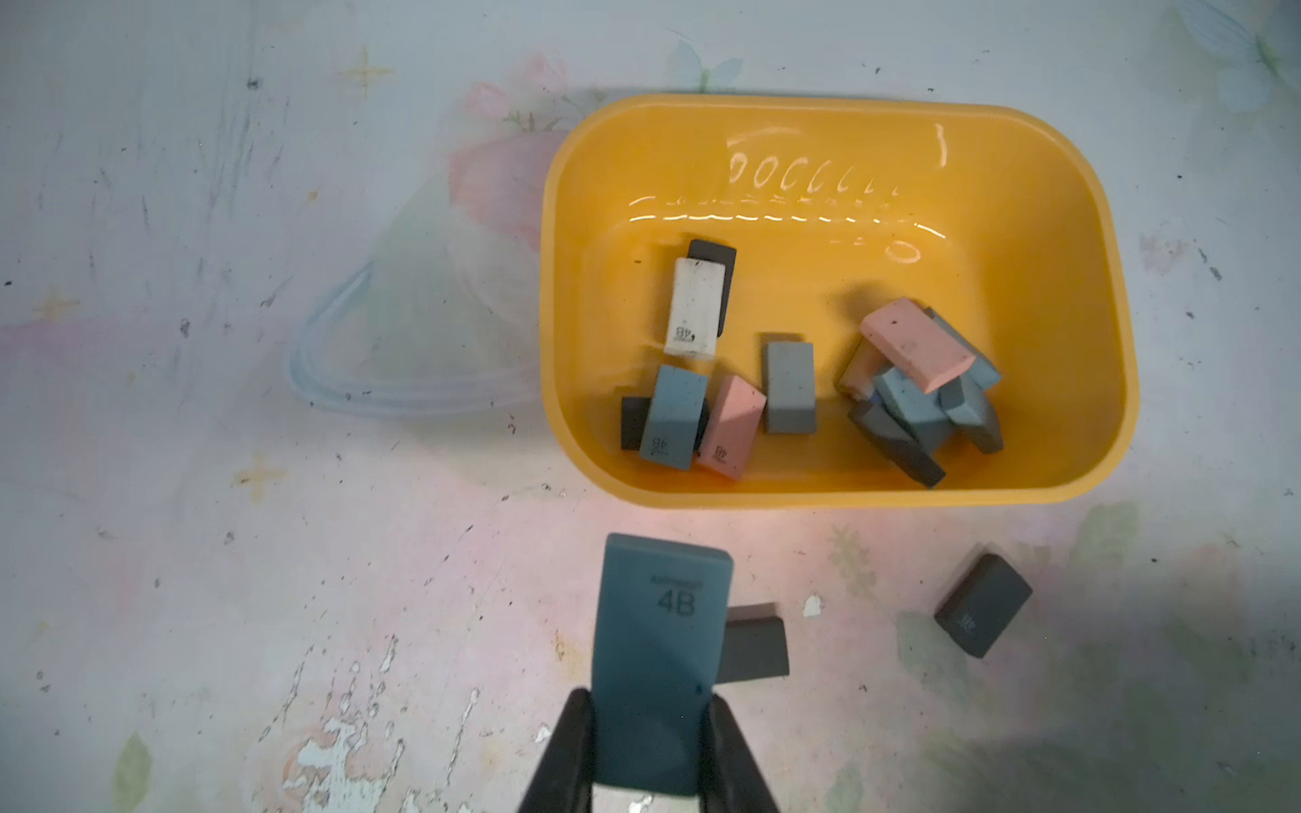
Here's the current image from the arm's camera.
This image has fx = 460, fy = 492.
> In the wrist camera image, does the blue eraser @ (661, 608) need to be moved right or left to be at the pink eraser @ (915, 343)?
Right
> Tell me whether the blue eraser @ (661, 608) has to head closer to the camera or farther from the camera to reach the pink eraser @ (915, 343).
Farther
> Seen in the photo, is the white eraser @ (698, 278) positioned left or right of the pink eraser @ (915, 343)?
Left
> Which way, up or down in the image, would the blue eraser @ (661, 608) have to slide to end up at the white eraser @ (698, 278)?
Up
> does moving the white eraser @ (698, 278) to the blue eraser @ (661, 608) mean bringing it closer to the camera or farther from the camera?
Closer
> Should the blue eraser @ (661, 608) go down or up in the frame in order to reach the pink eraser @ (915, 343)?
Up
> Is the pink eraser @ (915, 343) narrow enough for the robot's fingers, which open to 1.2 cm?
No
